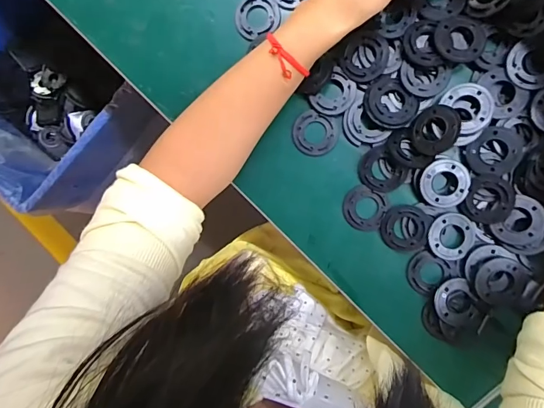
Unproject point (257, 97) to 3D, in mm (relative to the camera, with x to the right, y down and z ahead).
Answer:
(-13, -90, 334)

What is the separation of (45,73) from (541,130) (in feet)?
3.048

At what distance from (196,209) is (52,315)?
15.5 cm

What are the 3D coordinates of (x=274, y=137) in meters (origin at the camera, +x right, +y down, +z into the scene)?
(0.002, -0.066, 0.393)

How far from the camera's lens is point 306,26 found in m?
0.318

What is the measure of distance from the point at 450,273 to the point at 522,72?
18.9 centimetres

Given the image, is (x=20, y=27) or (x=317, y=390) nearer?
(x=317, y=390)

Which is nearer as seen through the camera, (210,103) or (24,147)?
(210,103)

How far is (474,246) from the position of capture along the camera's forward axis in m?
0.373

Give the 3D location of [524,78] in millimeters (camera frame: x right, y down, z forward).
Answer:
(217, -108, 341)

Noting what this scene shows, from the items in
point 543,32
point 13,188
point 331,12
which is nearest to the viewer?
point 331,12

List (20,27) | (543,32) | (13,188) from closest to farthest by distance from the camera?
(543,32) → (13,188) → (20,27)

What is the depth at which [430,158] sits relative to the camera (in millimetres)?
366

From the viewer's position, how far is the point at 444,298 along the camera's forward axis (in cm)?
37.1

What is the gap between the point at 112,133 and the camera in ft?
2.423

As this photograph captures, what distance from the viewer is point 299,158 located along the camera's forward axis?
1.294ft

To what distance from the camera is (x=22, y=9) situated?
2.677 ft

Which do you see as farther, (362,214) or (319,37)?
(362,214)

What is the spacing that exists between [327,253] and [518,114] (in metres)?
0.213

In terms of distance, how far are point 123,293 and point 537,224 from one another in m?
0.350

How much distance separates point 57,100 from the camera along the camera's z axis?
0.879 m

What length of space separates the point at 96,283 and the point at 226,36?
26.4cm

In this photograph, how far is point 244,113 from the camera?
34.0 centimetres
